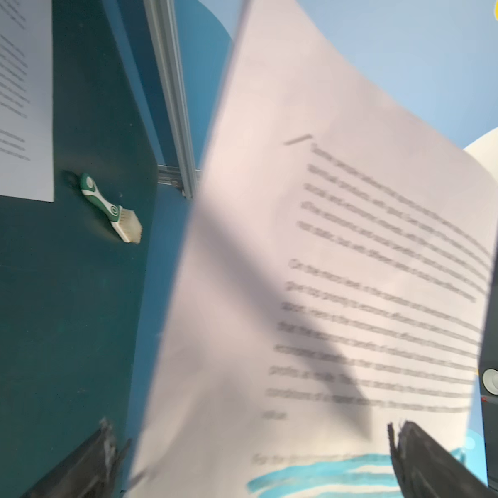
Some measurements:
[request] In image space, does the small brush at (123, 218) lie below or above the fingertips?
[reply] Above.
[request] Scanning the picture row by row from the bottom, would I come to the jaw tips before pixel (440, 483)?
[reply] No.
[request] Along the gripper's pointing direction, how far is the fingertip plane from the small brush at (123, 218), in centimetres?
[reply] About 34.3 cm.
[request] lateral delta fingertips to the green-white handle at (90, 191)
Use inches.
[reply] Left 7.8 in.
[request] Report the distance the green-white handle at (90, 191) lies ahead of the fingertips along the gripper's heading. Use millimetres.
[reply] About 272 mm.
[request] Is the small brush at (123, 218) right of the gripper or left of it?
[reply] Left.
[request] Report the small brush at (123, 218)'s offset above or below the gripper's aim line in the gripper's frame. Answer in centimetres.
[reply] Down 3.5 cm.
